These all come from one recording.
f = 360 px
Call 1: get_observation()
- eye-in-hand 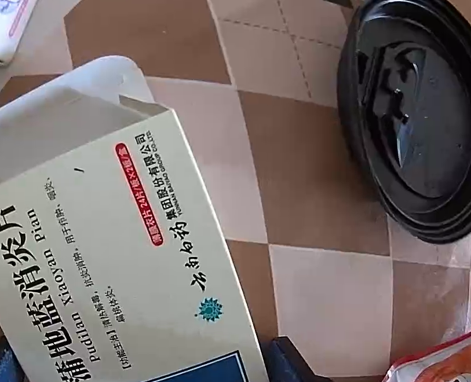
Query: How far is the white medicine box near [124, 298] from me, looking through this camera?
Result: I'd estimate 9.1 cm.
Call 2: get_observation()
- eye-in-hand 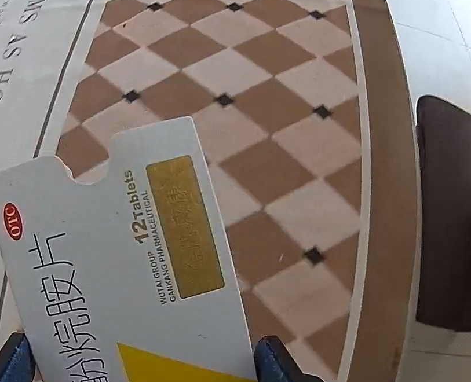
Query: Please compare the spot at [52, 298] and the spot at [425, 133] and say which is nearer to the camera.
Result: Closer: the spot at [52, 298]
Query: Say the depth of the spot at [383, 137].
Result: The camera is 29.1 cm from the spot at [383, 137].
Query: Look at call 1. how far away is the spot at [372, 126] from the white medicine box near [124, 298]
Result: I get 9.8 cm.
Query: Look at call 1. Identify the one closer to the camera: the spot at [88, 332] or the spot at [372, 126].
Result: Should be the spot at [88, 332].
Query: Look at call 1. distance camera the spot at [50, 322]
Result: The spot at [50, 322] sits about 8.7 cm away.
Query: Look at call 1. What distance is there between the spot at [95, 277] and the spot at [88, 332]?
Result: Looks like 1.6 cm.
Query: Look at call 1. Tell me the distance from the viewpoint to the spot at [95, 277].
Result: Depth: 9.0 cm.
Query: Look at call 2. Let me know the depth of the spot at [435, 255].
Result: Depth: 55.9 cm.
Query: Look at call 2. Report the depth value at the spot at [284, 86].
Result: 31.0 cm.
